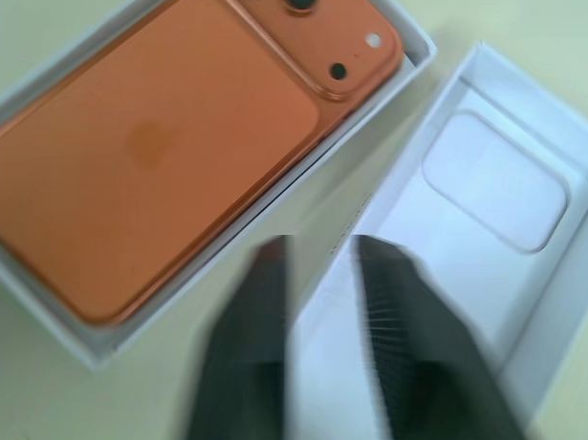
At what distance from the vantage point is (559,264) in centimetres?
20.0

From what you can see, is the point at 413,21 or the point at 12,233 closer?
the point at 12,233

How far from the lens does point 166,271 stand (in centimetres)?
14.3

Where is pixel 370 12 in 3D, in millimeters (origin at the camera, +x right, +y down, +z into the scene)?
(33, -91, 164)

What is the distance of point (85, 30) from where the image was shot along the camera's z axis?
173 millimetres

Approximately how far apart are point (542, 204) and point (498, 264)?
4.3 centimetres

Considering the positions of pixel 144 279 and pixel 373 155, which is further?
pixel 373 155

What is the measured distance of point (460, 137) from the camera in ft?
0.658

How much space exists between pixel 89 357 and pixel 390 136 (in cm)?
17.1

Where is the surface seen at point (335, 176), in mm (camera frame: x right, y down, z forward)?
(20, -22, 188)

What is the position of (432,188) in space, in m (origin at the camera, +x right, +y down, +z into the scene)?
(0.071, -0.016, 0.194)

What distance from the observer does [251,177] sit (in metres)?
0.151

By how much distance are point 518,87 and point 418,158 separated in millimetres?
66

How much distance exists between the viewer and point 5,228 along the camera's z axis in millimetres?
134

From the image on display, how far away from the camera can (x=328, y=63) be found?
161 mm

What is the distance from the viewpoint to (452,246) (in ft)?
0.631

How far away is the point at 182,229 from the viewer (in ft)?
0.473

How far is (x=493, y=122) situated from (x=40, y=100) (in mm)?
215

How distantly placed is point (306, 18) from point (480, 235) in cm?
13.6

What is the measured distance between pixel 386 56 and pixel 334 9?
1.22 inches
